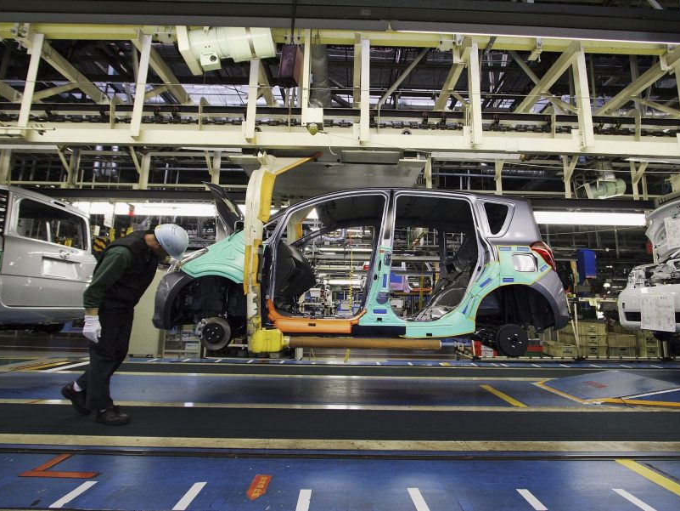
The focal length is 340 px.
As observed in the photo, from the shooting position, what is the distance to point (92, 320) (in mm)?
2325

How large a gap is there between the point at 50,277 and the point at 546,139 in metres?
5.41

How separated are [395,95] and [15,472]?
22.0 feet

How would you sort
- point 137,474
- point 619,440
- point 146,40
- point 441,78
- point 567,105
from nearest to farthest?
point 137,474, point 619,440, point 146,40, point 567,105, point 441,78

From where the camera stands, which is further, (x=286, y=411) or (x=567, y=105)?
(x=567, y=105)

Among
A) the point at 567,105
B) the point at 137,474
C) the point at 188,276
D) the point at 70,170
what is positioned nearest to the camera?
the point at 137,474

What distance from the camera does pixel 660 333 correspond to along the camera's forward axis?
3.96m

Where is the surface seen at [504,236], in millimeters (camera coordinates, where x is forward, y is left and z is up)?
(3281, -1605, 180)

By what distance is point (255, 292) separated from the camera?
3.07 metres

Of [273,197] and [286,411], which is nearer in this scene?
[286,411]

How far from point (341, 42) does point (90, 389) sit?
403 centimetres

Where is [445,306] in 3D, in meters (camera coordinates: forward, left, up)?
(3.88, -1.21, -0.58)

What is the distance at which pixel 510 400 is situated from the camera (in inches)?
122

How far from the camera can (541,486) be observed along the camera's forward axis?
1.62 m

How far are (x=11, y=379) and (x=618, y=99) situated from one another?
8031mm

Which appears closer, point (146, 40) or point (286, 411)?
point (286, 411)

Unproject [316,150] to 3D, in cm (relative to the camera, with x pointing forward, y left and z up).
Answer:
(357, 24, 109)

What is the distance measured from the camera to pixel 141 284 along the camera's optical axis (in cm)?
258

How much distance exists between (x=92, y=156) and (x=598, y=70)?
10.7 m

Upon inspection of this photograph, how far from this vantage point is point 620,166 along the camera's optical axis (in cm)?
699

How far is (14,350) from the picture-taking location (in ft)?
27.7

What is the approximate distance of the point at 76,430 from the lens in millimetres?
2284

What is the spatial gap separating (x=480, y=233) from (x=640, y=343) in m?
7.95
